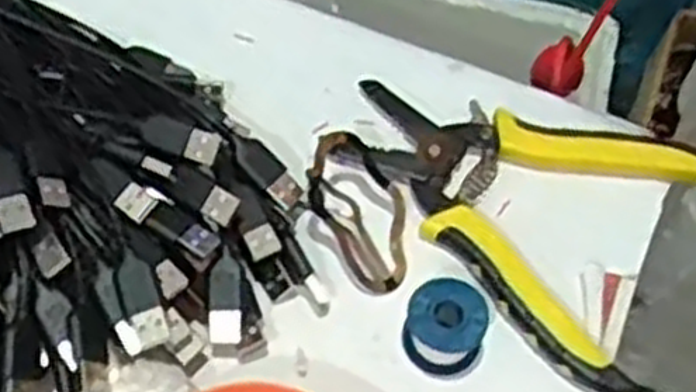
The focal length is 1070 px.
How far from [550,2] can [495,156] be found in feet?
1.576

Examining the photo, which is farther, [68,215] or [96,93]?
[96,93]

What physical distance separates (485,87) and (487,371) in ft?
0.440

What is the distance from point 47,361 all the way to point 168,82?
139mm

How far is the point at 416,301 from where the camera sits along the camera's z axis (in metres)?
0.405

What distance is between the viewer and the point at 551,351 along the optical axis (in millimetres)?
417

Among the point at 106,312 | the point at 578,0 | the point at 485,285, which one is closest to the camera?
the point at 106,312

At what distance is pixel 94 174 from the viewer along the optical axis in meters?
0.405

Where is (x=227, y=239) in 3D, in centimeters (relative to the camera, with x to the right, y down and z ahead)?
(-4.8, 1.7, 42.0)

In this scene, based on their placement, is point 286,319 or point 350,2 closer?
point 286,319

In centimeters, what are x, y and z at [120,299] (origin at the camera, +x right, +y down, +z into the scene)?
(-8.2, 3.7, 38.1)

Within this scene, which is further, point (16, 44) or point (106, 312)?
point (16, 44)

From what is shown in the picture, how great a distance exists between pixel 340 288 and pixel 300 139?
0.079 m

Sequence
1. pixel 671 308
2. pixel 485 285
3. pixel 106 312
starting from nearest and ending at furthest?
pixel 106 312, pixel 485 285, pixel 671 308

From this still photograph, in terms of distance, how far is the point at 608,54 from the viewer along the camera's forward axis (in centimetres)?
87.1

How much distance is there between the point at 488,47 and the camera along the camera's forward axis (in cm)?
90.5

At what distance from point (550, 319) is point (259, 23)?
0.633ft

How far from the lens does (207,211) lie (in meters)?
0.413

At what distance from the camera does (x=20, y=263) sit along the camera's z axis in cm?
39.1

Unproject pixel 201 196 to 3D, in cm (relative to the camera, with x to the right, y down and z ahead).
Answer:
(-5.7, 0.0, 41.3)

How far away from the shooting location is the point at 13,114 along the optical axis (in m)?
0.415

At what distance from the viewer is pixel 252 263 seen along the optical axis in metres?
0.424

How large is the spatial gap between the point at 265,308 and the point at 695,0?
572 millimetres
